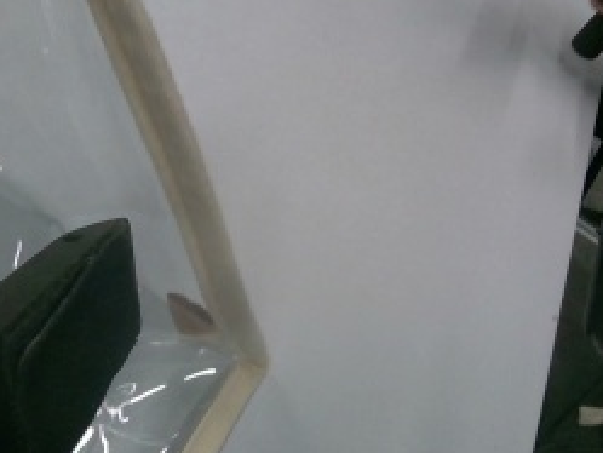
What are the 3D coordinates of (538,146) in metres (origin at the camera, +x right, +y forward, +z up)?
(0.161, 0.351, 0.054)

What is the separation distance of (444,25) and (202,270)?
0.326m

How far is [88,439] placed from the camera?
17.2cm

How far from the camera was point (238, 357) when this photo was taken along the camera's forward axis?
193 mm

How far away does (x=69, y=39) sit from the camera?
0.248m

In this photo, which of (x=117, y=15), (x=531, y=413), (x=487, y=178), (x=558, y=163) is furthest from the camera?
(x=558, y=163)

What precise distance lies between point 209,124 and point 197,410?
135 millimetres

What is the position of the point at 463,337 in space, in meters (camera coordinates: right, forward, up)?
(0.076, 0.247, -0.052)

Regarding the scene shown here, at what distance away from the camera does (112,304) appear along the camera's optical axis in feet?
0.261

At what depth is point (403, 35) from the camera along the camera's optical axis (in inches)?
14.06

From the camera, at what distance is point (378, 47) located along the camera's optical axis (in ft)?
1.114

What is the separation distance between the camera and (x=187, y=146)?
107 mm

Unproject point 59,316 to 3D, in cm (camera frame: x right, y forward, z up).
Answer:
(-2.9, 6.4, -1.1)

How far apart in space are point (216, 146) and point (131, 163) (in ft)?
0.135

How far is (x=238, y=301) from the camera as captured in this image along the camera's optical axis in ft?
0.458

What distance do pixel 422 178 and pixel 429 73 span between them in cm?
9.3

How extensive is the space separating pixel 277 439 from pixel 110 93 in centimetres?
16.9

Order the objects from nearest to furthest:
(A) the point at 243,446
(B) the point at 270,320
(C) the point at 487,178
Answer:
(A) the point at 243,446 < (B) the point at 270,320 < (C) the point at 487,178

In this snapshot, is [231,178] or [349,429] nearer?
[349,429]

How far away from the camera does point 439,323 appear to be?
246mm

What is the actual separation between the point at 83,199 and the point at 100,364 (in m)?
0.153

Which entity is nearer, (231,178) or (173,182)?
(173,182)

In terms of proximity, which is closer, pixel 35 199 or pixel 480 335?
pixel 35 199
